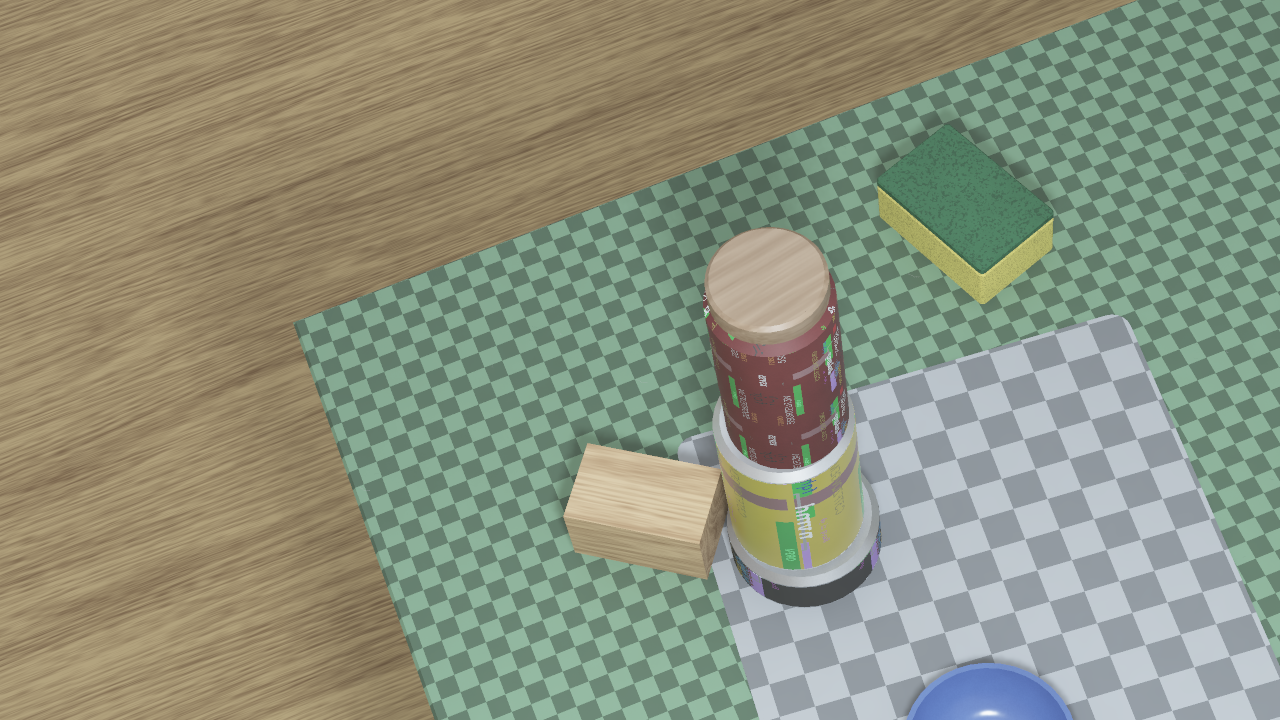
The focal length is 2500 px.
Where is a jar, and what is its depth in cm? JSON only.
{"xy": [777, 347], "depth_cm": 117.5}
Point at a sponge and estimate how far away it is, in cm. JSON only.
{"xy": [965, 213], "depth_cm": 147.0}
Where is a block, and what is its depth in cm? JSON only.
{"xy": [647, 511], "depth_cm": 138.9}
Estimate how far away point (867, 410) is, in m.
1.456
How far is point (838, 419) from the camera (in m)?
1.258
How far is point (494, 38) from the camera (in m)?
2.425
